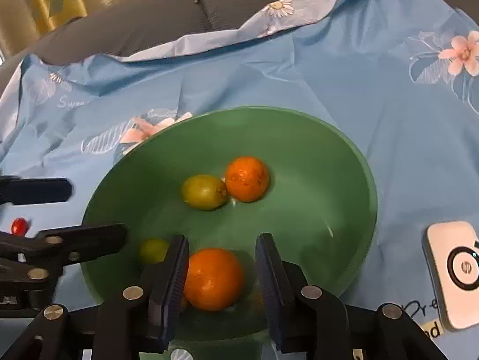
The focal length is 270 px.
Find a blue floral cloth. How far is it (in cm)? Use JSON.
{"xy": [379, 58], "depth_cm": 44.0}
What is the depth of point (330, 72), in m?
0.429
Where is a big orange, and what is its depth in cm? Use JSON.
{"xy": [215, 276], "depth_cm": 16.6}
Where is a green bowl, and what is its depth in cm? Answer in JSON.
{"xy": [317, 208], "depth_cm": 22.2}
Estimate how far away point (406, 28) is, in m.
0.416
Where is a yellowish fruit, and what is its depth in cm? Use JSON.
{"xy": [202, 192], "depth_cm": 24.6}
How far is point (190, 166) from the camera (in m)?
0.266
